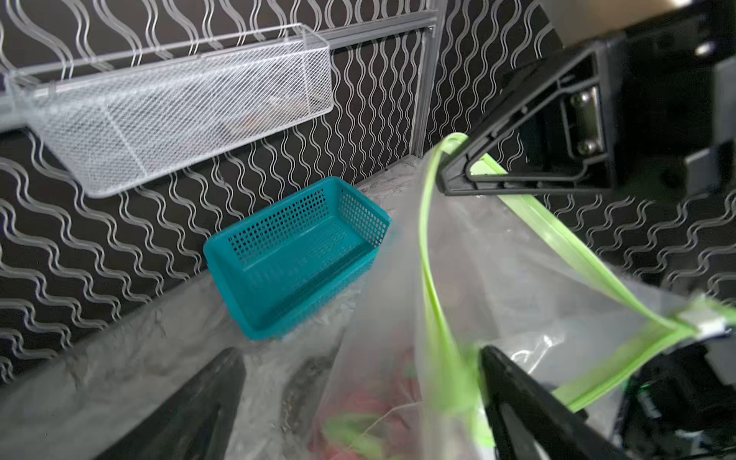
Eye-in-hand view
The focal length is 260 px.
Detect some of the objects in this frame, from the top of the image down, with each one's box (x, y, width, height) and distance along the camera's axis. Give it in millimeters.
- white wire mesh basket: [5, 24, 329, 173]; 304 mm
- teal plastic basket: [204, 177, 186, 163]; 616 mm

